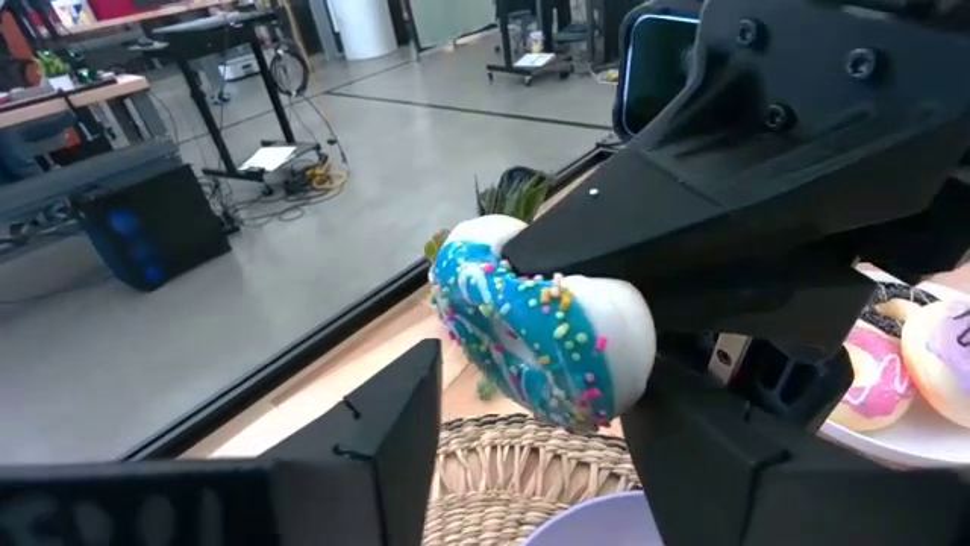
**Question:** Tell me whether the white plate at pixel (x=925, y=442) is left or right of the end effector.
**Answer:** Right

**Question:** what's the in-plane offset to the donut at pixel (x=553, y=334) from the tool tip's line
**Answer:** Right 0.1 cm, then up 1.8 cm

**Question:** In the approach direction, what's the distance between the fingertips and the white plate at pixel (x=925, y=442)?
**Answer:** About 15.6 cm

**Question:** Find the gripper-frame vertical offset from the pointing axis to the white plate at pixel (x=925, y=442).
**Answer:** Down 14.6 cm

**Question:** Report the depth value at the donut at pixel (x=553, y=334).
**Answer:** About 8.3 cm

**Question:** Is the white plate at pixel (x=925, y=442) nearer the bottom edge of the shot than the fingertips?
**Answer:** Yes

